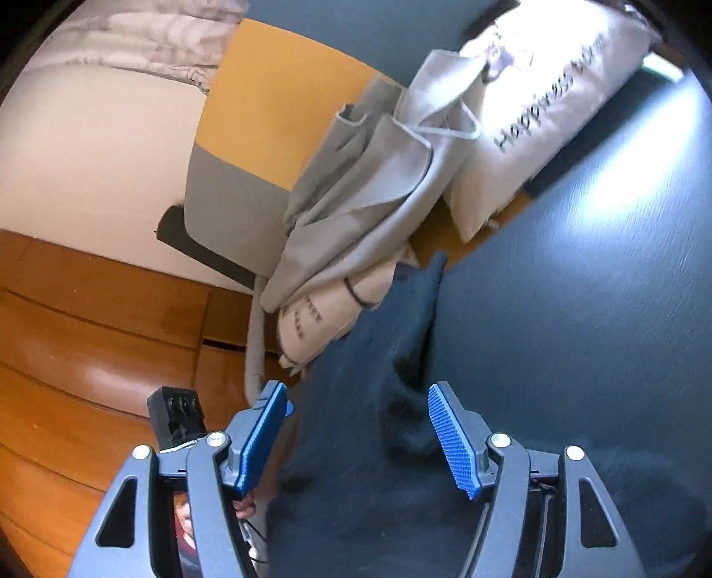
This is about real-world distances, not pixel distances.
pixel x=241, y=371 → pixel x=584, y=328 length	130.9 cm.
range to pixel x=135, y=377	90.0 cm.
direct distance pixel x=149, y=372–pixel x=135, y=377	8.1 cm.
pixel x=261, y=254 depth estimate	84.5 cm.
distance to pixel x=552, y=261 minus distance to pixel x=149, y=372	-84.3 cm.
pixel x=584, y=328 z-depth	8.9 cm.
